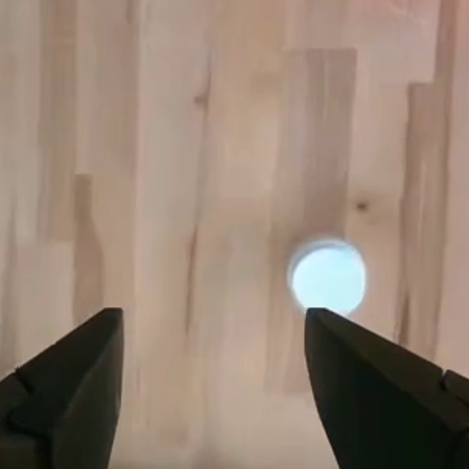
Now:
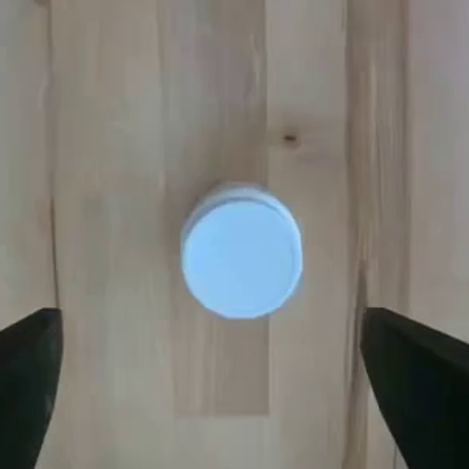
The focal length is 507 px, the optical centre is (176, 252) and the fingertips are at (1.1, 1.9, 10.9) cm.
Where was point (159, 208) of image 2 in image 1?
[266, 246]
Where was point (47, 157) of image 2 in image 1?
[194, 206]
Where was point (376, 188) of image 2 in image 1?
[420, 245]
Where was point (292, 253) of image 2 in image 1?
[359, 284]
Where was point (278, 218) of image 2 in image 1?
[352, 260]
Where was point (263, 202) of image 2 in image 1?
[342, 249]
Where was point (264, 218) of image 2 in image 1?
[345, 260]
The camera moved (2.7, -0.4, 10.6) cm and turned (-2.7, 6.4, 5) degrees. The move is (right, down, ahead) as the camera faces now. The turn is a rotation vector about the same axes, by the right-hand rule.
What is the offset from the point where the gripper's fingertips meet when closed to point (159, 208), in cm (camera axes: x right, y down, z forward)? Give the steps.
Match in image 1: (266, 246)
Lens distortion: small
Corrected for the turn = (266, 246) rotated by (2.7, -6.4, -5) degrees = (207, 217)
Shift in x = 207 − 159 = 48 px
Pixels from centre = 207 − 176 = 31 px
Depth = (focal length × move right − pixels from centre × move ahead) ÷ shift = (507 × 2.7 − 31 × 10.6) ÷ 48 = (1368.9 − 328.6) ÷ 48 = 1040.3 ÷ 48 = 21.7 cm
Right of the camera = (x − centre x) × depth ÷ focal length = (159 − 176) × 21.7 ÷ 507 = -0.7 cm
Down from the camera = (y − centre y) × depth ÷ focal length = (208 − 252) × 21.7 ÷ 507 = -1.9 cm
Offset = (right, down, depth) − fingertips = (-0.7, -1.9, 21.7) − (1.1, 1.9, 10.9) = (-1.8, -3.8, 10.8) cm
Between the fingers? no
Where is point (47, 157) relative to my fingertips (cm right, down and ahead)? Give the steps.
Match in image 1: (194, 206)
Lens distortion: small
Corrected for the turn = (194, 206) rotated by (2.7, -6.4, -5) degrees = (132, 183)
Shift in x = 132 − 47 = 85 px
Pixels from centre = 132 − 176 = -44 px
Depth = (focal length × move right − pixels from centre × move ahead) ÷ shift = (507 × 2.7 − (-44) × 10.6) ÷ 85 = (1368.9 − (-466.4)) ÷ 85 = 1835.3 ÷ 85 = 21.6 cm
Right of the camera = (x − centre x) × depth ÷ focal length = (47 − 176) × 21.6 ÷ 507 = -5.5 cm
Down from the camera = (y − centre y) × depth ÷ focal length = (157 − 252) × 21.6 ÷ 507 = -4.0 cm
Offset = (right, down, depth) − fingertips = (-5.5, -4.0, 21.6) − (1.1, 1.9, 10.9) = (-6.6, -5.9, 10.7) cm
Between the fingers? no
